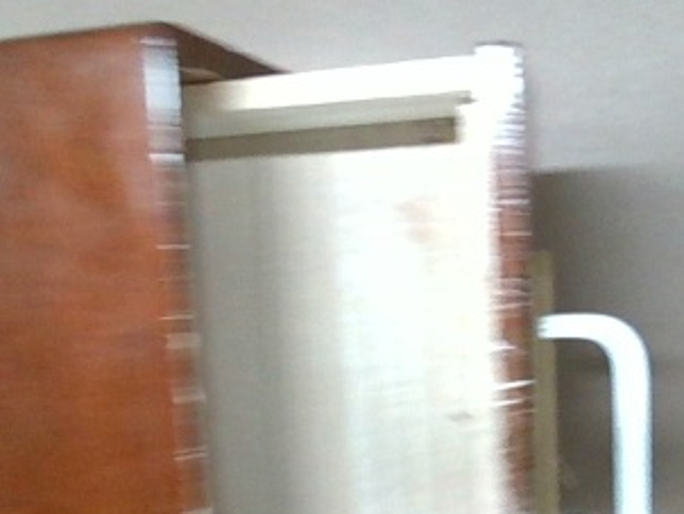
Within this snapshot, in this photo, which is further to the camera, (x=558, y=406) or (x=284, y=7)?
(x=284, y=7)

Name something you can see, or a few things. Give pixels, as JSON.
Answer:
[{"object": "white handle", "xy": [628, 497]}]

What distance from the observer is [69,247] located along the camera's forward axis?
26.7cm

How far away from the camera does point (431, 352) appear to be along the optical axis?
0.291 meters

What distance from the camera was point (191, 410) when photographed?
10.16 inches

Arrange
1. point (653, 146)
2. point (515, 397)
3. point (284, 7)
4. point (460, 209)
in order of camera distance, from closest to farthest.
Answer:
point (515, 397) → point (460, 209) → point (653, 146) → point (284, 7)

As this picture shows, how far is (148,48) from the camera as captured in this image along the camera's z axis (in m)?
0.258

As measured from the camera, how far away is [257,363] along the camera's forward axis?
307 mm

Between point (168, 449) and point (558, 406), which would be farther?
point (558, 406)

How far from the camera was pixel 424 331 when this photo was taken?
291 mm

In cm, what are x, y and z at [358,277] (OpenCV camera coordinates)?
(0.6, 0.7, 29.7)

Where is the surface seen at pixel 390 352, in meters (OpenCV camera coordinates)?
(0.017, 0.032, 0.295)

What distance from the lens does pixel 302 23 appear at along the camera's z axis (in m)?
0.464

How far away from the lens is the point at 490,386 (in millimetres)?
239

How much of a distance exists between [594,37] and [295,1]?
0.151 meters

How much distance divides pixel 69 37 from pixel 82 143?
0.098 feet

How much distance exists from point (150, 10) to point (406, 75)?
0.269 metres

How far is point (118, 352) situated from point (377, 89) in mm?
108
